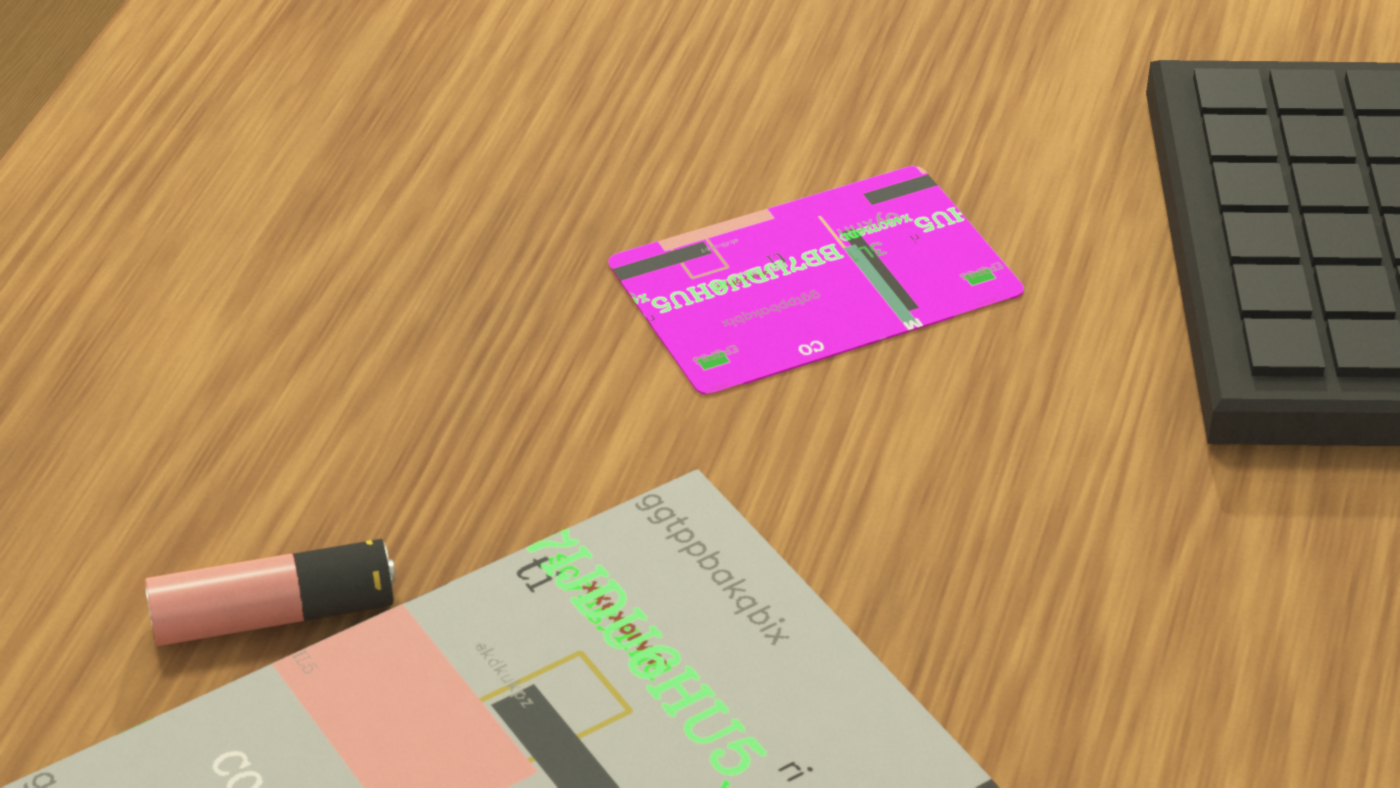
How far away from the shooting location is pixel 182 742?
1.821 ft

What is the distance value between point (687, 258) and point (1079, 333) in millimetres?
95

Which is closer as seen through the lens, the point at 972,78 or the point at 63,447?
the point at 63,447

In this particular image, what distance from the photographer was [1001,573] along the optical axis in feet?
2.064

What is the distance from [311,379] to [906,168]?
0.527ft

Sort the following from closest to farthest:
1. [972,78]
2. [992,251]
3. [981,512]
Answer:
[981,512] → [992,251] → [972,78]

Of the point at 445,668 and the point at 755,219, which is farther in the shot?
the point at 755,219

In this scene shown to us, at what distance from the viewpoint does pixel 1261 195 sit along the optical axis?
2.289 feet

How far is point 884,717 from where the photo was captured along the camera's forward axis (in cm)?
56.1

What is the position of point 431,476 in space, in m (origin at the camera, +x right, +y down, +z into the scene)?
(-0.059, 0.018, 0.650)

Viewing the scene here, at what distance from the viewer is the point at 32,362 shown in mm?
676

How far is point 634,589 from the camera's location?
585 millimetres

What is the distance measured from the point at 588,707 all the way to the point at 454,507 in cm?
9.3

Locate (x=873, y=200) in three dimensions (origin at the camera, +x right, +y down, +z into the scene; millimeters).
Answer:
(43, -47, 721)

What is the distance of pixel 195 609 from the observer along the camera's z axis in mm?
604

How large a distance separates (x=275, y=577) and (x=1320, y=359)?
0.236 m

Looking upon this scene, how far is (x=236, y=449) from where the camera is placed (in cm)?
65.5
